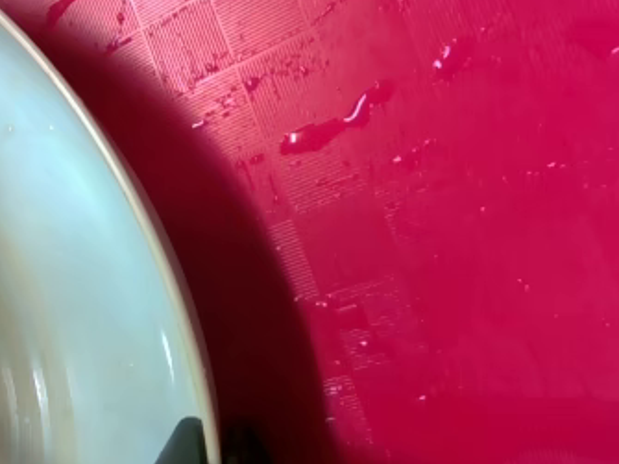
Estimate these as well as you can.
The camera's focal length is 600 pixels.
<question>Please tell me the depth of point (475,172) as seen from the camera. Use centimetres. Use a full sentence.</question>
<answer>The range from the camera to point (475,172) is 8.5 centimetres.</answer>
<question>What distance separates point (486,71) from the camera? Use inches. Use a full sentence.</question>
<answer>Along the camera's viewing axis, point (486,71) is 3.3 inches out.</answer>
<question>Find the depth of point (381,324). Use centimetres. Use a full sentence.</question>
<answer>The distance between the lens and point (381,324) is 9.0 centimetres.</answer>
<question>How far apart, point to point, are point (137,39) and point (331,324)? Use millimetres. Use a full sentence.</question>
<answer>A straight line from point (137,39) to point (331,324) would be 55 millimetres long.</answer>
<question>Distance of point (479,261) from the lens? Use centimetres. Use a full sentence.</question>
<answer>Measured from the camera, point (479,261) is 8.6 centimetres away.</answer>
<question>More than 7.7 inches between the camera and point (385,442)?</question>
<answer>No</answer>
